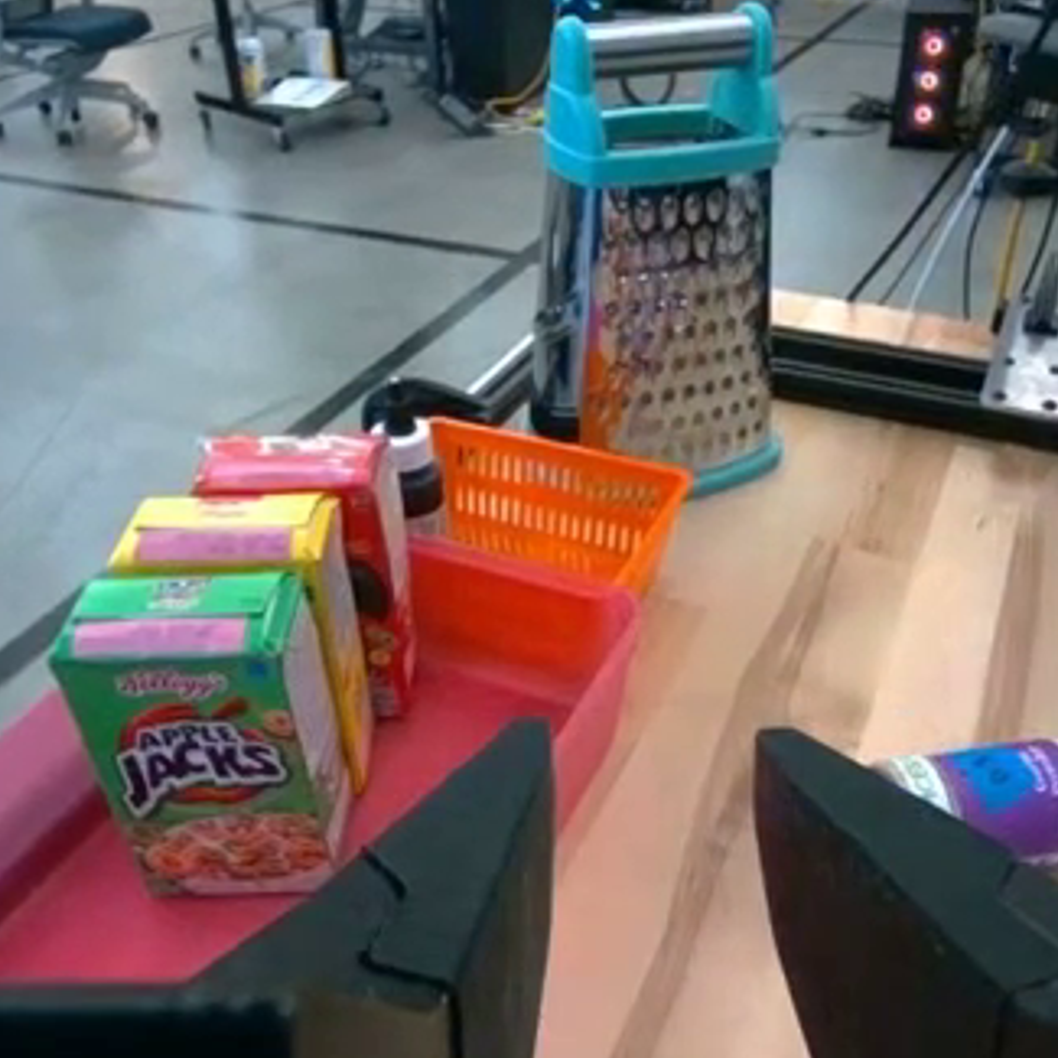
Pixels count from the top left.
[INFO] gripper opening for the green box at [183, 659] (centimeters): 8.3
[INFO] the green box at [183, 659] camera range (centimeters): 32.5
